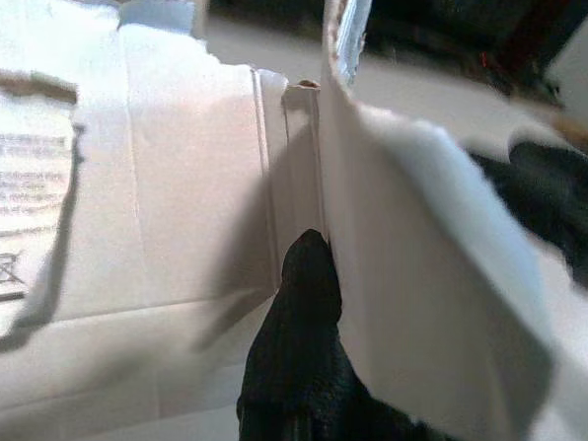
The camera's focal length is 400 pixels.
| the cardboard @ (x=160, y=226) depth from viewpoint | 10.7cm. |
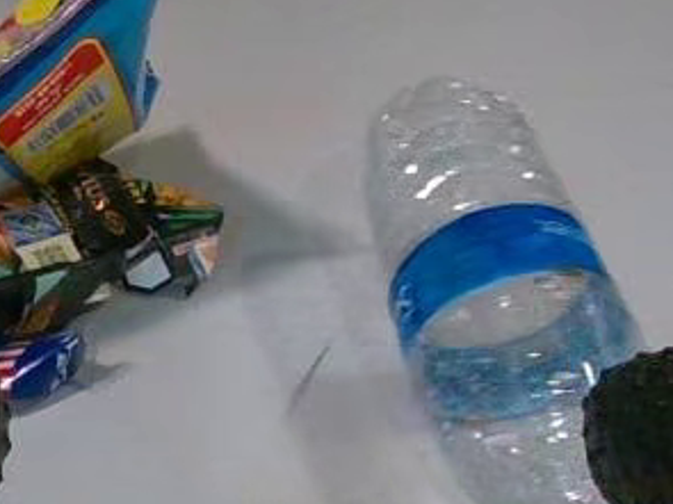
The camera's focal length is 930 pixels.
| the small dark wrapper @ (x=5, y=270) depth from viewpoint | 25.3cm. |
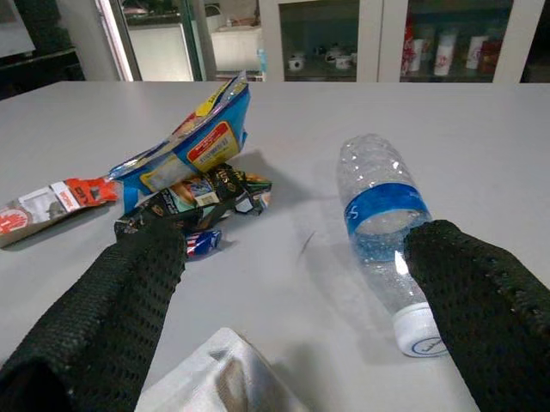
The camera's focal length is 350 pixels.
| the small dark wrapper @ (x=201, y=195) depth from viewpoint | 26.9cm. |
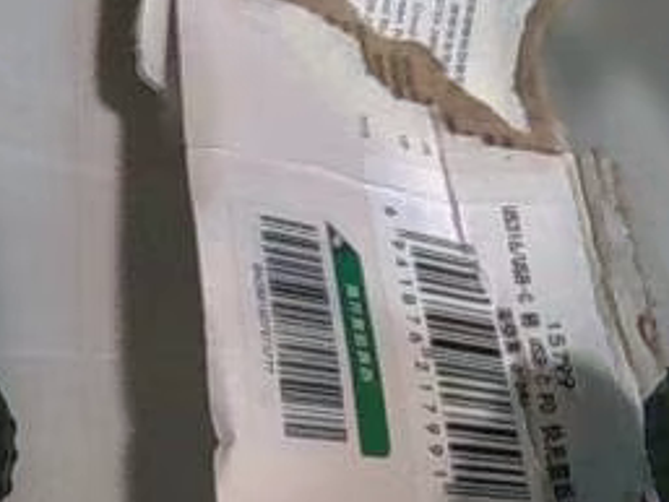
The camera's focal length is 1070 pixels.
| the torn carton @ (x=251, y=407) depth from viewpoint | 9.8cm. |
